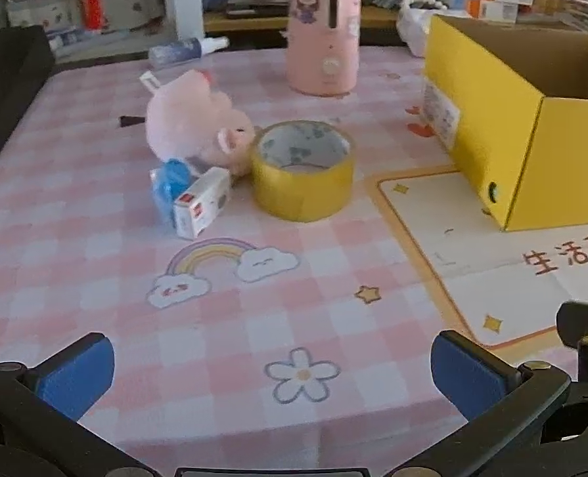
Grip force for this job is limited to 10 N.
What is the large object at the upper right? a yellow box
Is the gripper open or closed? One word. open
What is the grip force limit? 10 N
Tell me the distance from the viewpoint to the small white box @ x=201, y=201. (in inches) 13.8 inches.
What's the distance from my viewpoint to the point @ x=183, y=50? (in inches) 24.8 inches.
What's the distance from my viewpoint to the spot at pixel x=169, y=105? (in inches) 15.2 inches.
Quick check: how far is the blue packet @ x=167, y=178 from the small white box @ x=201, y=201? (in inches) 1.2 inches.
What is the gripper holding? nothing
